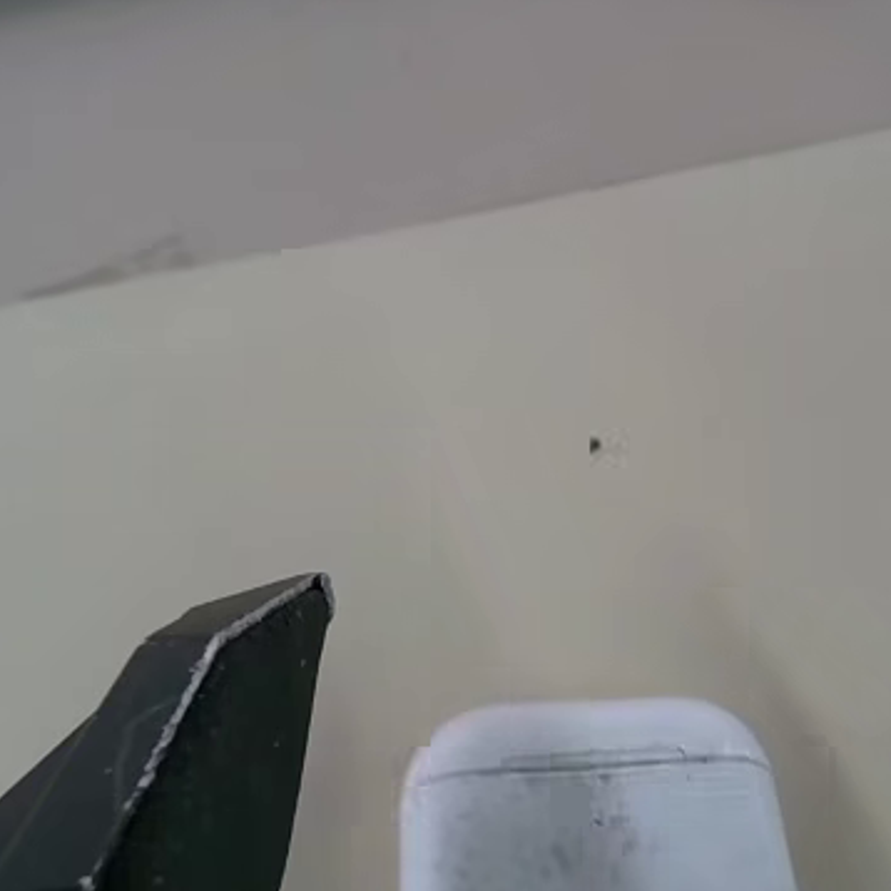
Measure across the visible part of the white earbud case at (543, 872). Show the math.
Real span ≈ 5.2 cm
Endpoints: (399, 878), (792, 863)
Apparent span = √((792 - 399)² + (878 - 863)²) = 393 px
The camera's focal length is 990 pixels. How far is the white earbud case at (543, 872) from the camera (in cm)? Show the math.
Depth = focal length · real span / apparent span = 990 · 5.2 / 393 = 13.1 cm
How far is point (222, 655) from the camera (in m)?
0.074
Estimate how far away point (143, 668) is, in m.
0.072
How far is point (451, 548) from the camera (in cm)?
17.6
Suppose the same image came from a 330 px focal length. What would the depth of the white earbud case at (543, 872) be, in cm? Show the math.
Depth = focal length · real span / apparent span = 330 · 5.2 / 393 = 4.4 cm
